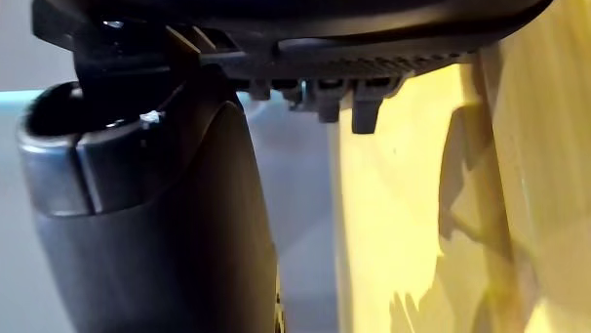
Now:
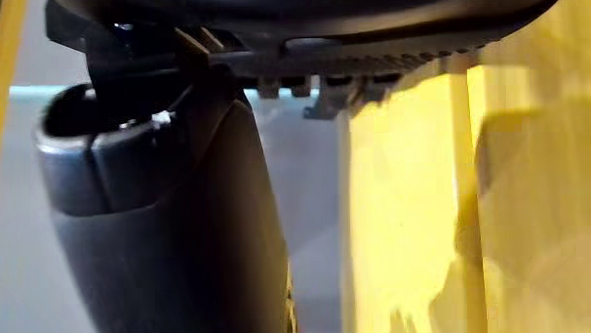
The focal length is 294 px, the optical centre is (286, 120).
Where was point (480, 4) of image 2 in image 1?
on the gripper
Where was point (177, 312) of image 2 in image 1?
moved
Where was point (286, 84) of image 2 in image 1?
on the gripper
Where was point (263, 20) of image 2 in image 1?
on the gripper
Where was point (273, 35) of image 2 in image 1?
on the gripper
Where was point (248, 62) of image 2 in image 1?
on the gripper
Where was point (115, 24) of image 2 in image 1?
on the gripper
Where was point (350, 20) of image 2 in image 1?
on the gripper
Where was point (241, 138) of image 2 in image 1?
on the gripper
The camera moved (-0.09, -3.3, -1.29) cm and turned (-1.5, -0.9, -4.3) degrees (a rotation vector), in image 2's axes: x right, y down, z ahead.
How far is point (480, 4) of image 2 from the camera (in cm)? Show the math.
Match in image 1: it moves with the camera, so can't triangulate
Depth by eye ~ 6.3 cm
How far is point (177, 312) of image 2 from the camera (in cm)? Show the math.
Match in image 1: it moved, so can't triangulate
Depth by eye ~ 6.1 cm
